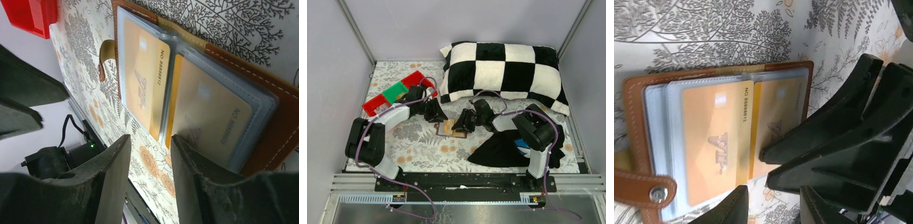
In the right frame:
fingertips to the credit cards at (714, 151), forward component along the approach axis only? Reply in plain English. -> About 4cm.
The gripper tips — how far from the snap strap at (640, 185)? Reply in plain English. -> Around 7cm to the snap strap at (640, 185).
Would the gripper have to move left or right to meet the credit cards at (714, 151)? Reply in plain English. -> My answer: left.
